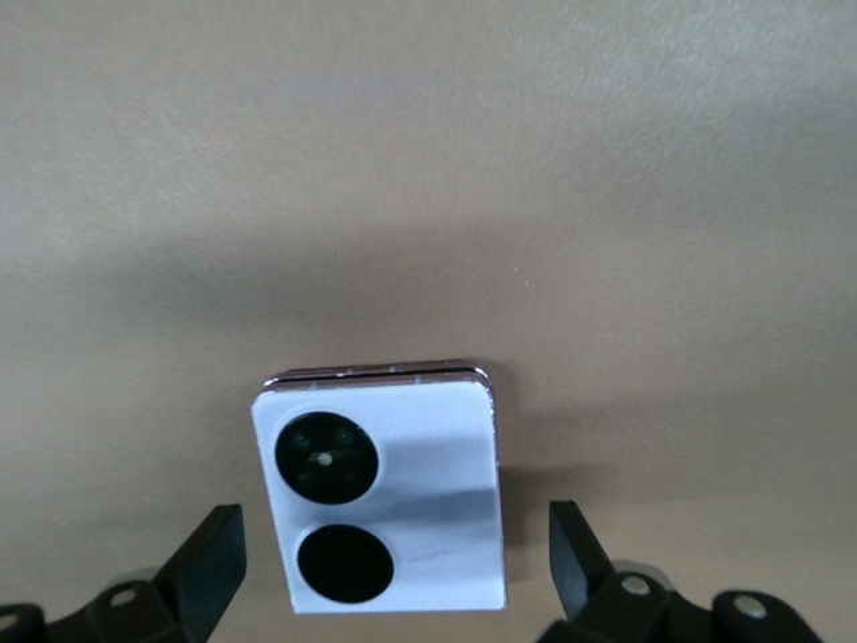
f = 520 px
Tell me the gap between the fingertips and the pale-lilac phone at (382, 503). I'd put it at 1.0 centimetres.
